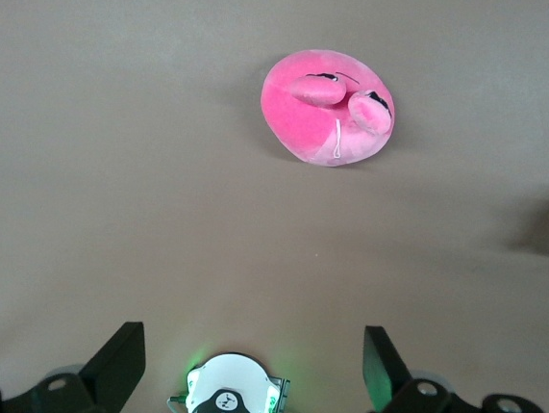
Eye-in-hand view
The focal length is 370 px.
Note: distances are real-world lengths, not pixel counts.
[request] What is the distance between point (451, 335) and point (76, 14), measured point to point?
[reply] That's roughly 81.6 cm.
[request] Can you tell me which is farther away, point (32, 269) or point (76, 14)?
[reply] point (32, 269)
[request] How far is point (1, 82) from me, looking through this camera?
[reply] Somewhere near 61.3 cm.
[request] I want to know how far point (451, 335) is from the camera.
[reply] 65.3 cm.
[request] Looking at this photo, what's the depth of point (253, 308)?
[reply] The camera is 67.7 cm from point (253, 308).
